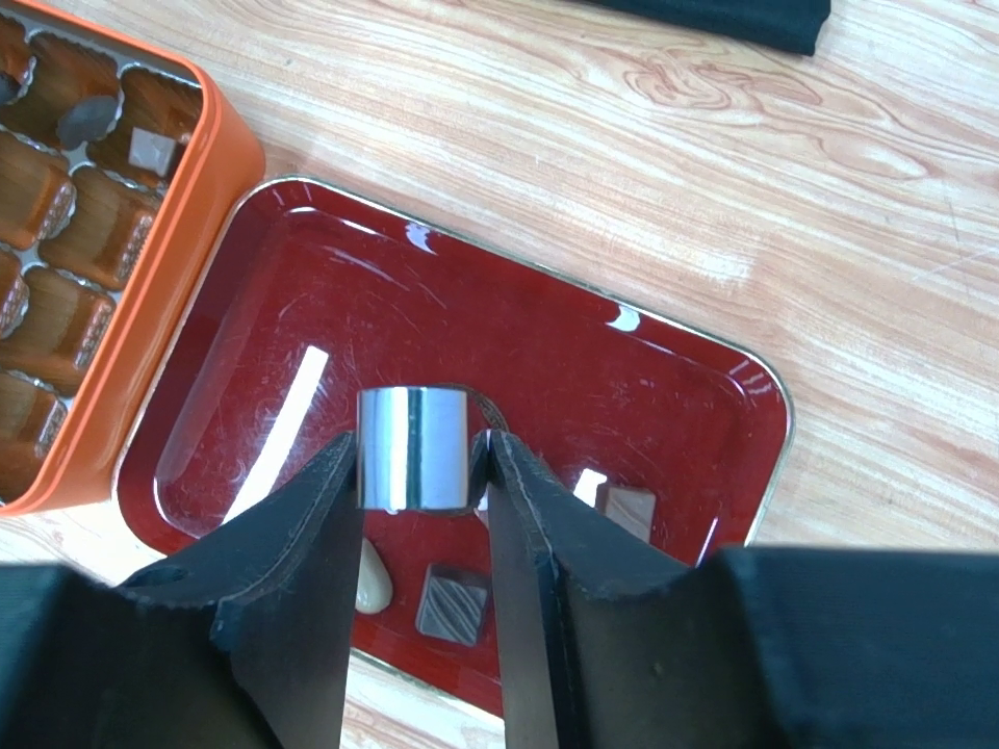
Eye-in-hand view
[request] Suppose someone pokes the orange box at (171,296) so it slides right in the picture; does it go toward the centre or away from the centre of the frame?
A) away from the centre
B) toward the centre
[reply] B)
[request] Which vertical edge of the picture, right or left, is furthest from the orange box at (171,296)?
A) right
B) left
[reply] A)
